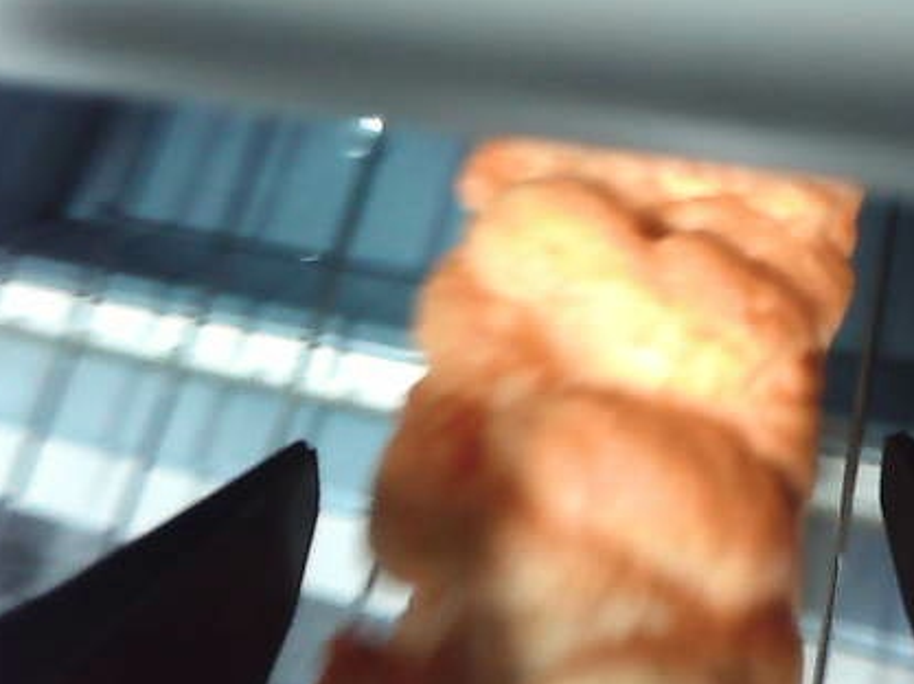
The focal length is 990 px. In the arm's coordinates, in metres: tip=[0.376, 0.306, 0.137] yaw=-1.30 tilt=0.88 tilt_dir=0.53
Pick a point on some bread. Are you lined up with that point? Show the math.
Bread: at (614, 459)
Spot straight below the gripper: (606, 471)
Gap right in the image ≈ 0.006 m
Gap up in the image ≈ -0.004 m
Image right, in the arm's axes = (cos(yaw), sin(yaw)) = (cos(-1.30), sin(-1.30)) = (0.267, -0.964)
Image up, in the arm's axes = (-sin(yaw), cos(yaw)) = (0.964, 0.267)
Move = gap right * image right + gap up * image up = 0.006 * (0.267, -0.964) + (-0.004) * (0.964, 0.267) = (-0.002, -0.007) m
Target = tip + move = (0.376, 0.306) + (-0.002, -0.007) = (0.374, 0.299) m
Distance to move = sqrt((-0.002)^2 + (-0.007)^2) = 0.007 m
Lined up (within 0.02 m)? 0.007 < 0.02, so yes
